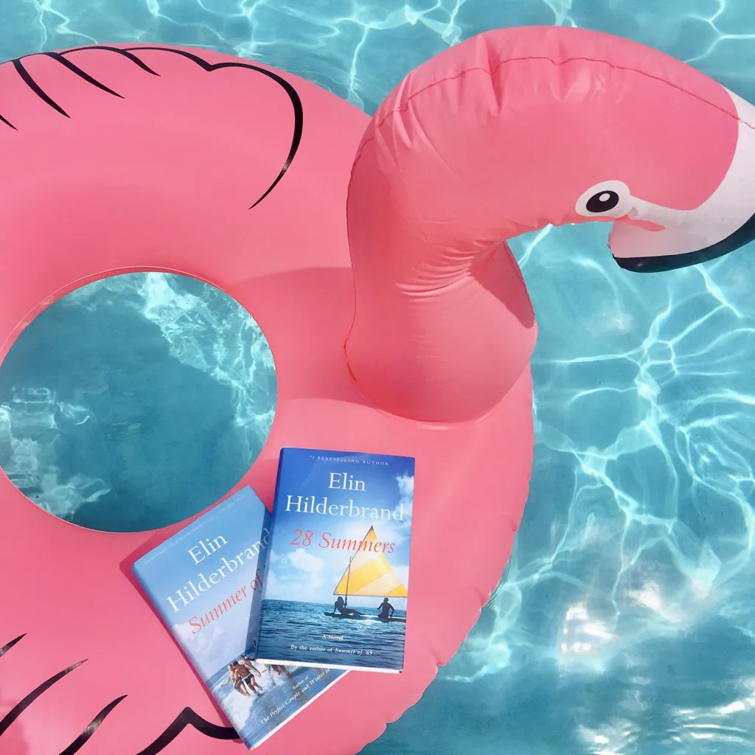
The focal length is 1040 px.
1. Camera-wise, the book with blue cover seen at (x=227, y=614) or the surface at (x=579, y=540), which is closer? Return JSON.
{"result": "book with blue cover seen at (x=227, y=614)"}
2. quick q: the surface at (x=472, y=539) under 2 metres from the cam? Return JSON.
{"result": true}
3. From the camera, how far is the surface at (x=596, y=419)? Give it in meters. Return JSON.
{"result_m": 1.54}
